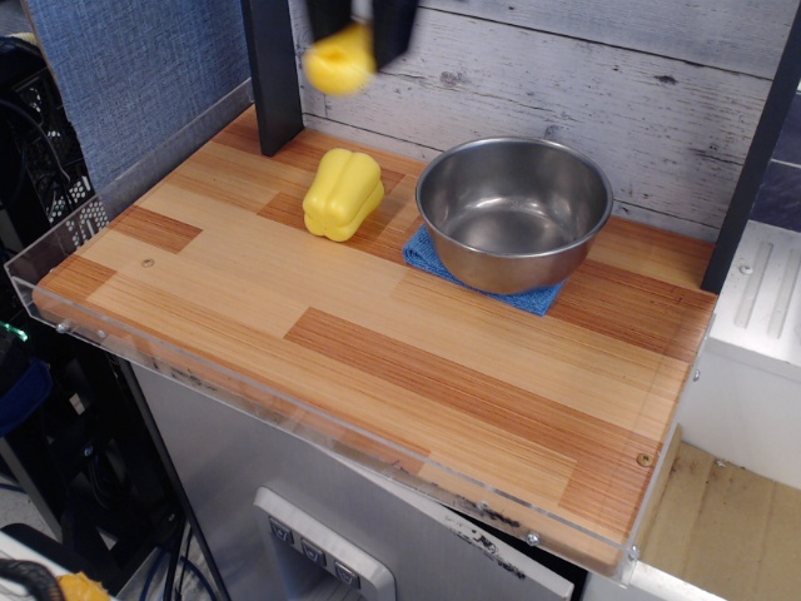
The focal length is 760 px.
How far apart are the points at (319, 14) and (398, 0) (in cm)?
4.3
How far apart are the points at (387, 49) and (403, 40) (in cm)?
2.0
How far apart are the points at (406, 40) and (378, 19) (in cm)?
2.8
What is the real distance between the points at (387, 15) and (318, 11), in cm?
3.7
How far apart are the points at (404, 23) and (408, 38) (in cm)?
0.8
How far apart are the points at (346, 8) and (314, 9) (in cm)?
2.0
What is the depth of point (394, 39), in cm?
33.2
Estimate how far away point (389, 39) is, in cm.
33.1
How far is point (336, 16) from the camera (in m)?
0.351
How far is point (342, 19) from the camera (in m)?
0.356
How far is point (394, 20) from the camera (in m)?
0.324
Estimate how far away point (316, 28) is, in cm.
34.7
